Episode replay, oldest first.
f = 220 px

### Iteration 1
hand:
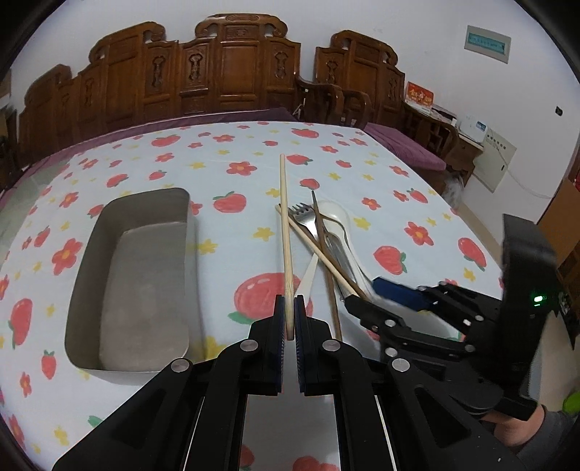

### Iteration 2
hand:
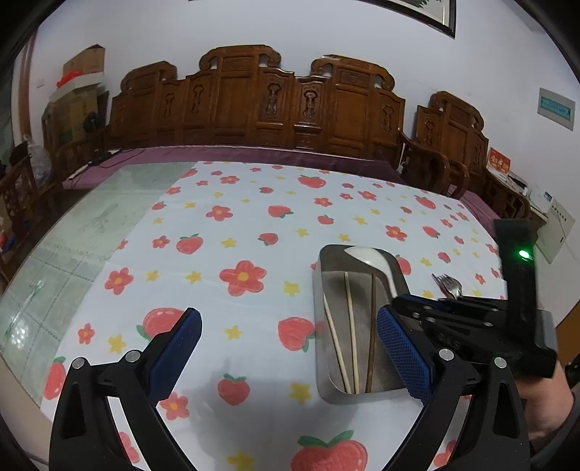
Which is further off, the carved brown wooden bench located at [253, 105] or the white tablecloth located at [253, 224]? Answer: carved brown wooden bench
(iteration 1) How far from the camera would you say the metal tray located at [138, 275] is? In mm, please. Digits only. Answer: 208
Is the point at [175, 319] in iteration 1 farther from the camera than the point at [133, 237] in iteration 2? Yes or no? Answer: no
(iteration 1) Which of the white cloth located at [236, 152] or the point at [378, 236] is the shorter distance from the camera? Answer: point at [378, 236]
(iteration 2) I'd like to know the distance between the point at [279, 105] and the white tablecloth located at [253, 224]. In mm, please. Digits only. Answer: 1047
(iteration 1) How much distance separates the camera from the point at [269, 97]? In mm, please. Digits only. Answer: 1062
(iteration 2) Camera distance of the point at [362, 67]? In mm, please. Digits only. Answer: 961
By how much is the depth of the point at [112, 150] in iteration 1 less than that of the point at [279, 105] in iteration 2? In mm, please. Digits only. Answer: 693
